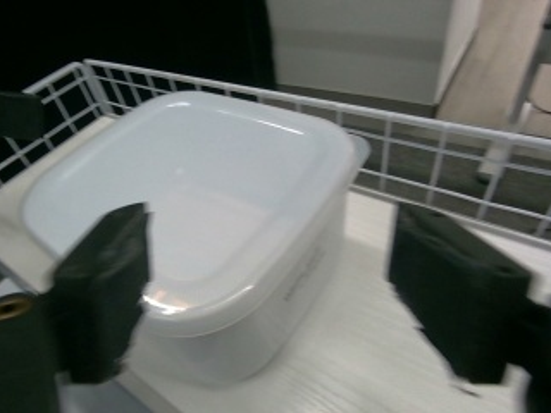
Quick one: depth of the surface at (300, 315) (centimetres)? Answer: ~16.4 cm
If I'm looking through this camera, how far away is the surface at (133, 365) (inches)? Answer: ~6.4 in
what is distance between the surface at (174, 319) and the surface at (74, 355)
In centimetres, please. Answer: ~4.4 cm
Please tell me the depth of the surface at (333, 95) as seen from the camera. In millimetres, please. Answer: ~1793 mm
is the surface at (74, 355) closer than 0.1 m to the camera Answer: yes
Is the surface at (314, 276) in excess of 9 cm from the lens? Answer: yes
